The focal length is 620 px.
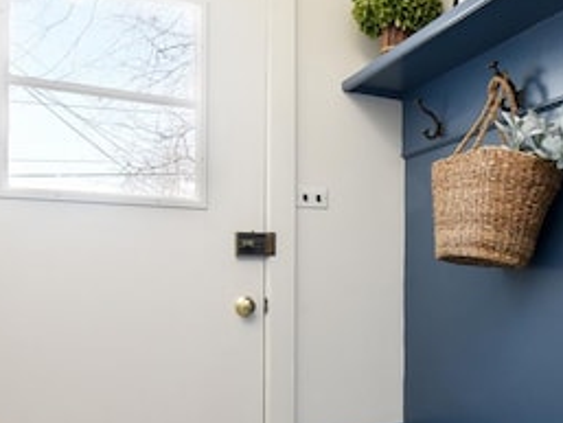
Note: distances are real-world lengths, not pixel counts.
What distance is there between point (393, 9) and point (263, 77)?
500mm

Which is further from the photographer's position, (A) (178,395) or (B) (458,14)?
(A) (178,395)

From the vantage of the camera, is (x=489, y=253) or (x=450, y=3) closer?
(x=489, y=253)

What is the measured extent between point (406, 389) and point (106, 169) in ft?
4.21

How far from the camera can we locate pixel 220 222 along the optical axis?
2.17m

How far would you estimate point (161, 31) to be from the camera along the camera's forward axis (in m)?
2.20

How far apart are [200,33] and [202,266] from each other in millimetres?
763

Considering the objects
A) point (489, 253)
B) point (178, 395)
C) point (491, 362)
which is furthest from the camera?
point (178, 395)

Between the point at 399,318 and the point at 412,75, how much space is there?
0.90 metres

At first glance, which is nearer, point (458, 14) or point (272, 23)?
point (458, 14)

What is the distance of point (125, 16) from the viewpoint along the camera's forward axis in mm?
2169

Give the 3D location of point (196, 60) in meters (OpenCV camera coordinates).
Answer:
(-0.25, -0.48, 2.22)

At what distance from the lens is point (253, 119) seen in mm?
2247

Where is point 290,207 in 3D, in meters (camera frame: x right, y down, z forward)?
(0.05, -0.01, 2.23)

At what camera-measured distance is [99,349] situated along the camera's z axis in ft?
6.66

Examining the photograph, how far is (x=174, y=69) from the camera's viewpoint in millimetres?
2191

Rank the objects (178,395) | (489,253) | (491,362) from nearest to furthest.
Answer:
(489,253) → (491,362) → (178,395)

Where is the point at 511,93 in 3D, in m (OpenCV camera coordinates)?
(0.61, -0.31, 1.58)

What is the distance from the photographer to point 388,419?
228 cm

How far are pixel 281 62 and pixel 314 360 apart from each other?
1.06 meters

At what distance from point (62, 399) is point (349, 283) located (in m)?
0.98

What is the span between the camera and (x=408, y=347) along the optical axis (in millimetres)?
2288

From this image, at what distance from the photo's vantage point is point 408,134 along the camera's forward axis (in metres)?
2.36
